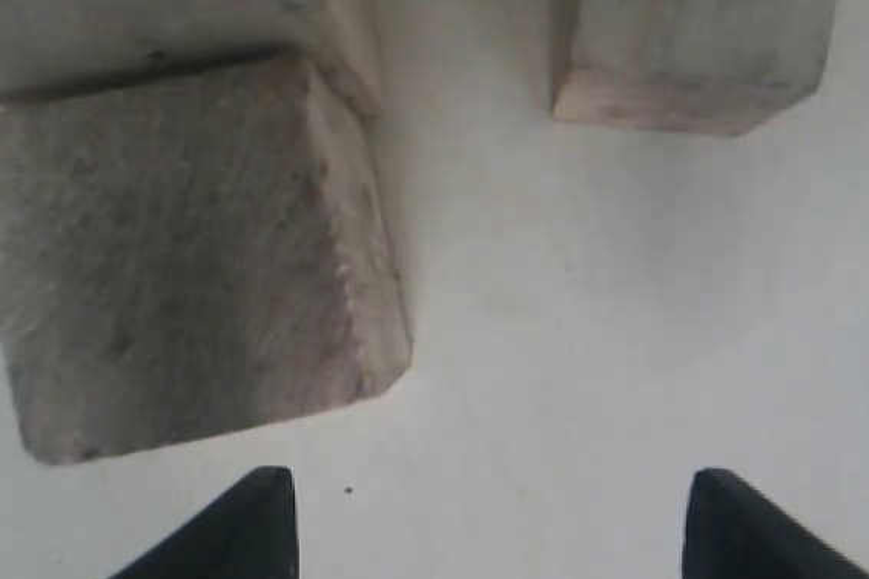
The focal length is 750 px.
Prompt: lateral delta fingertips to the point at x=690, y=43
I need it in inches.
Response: Right 1.2 inches.

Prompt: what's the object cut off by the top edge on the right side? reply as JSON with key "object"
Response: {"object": "greyish-tan block"}

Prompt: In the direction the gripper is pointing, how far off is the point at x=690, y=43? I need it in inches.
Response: About 0.7 inches.

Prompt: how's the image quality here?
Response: Soft and a bit blurry, dim lighting

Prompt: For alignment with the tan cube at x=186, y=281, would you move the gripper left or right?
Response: Left.

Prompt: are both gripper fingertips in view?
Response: Yes, both fingertips are in view.

